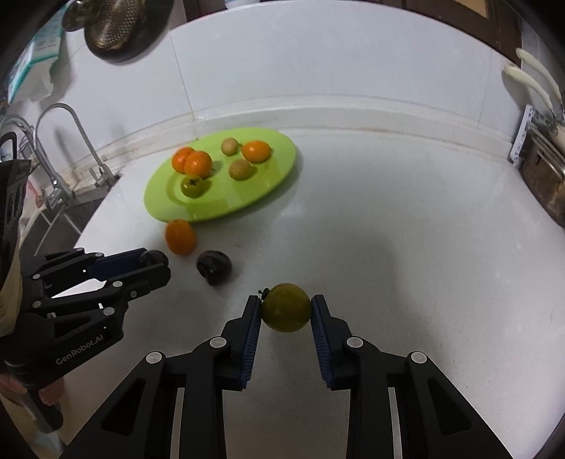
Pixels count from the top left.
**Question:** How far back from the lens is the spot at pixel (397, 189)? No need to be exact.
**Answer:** Estimated at 23 centimeters.

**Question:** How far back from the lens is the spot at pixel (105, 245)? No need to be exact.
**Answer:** Estimated at 23 centimeters.

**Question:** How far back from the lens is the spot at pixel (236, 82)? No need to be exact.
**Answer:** Estimated at 29 centimeters.

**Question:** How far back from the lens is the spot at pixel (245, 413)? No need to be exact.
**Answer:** Estimated at 11 centimeters.

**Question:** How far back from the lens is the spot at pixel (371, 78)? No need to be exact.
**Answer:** Estimated at 26 centimeters.

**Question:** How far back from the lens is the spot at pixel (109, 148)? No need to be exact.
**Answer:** Estimated at 37 centimeters.

